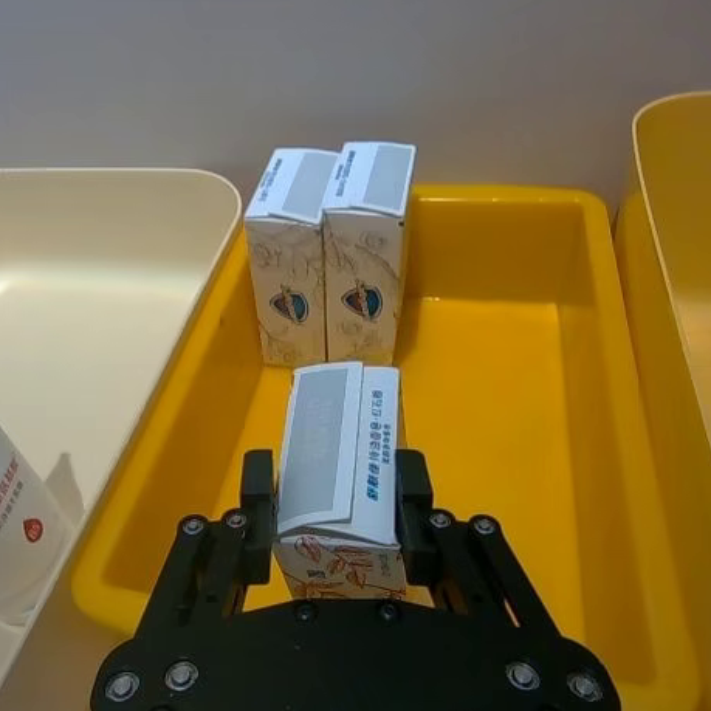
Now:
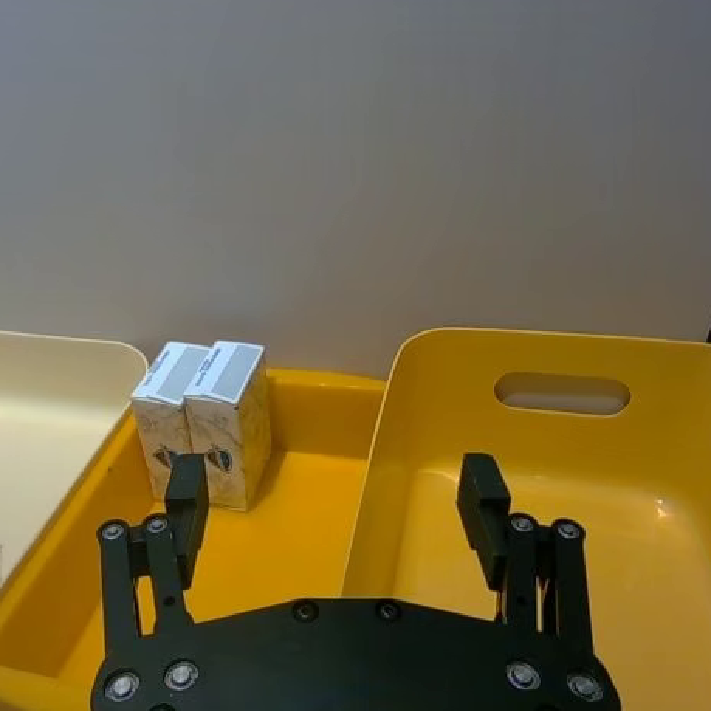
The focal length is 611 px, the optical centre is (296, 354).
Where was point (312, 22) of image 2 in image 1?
out of view
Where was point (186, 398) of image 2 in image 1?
[326, 213]
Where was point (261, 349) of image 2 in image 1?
[411, 149]
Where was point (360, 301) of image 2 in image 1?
[562, 62]
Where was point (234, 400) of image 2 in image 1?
[398, 211]
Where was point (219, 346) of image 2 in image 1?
[351, 148]
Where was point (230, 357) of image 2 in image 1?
[373, 159]
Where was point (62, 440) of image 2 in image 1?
[126, 308]
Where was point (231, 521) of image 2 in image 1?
hidden
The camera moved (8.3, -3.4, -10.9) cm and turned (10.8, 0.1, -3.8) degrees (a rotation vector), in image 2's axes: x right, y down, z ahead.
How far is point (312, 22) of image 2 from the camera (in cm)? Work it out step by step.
In image 1: out of view, so can't triangulate
Depth: about 30.2 cm
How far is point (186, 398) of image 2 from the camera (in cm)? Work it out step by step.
In image 1: (326, 213)
Lens distortion: small
Corrected for the turn = (326, 213) rotated by (-10.8, -0.1, 3.8) degrees = (329, 333)
Parallax in x = 329 - 186 = 143 px
Pixels from centre = 329 - 296 = 33 px
Depth = (focal length * move right - pixels from centre * move ahead) / parallax = (611 * 8.3 - 33 * (-10.9)) / 143 = (5071.3 - (-359.7)) / 143 = 5431 / 143 = 38.0 cm
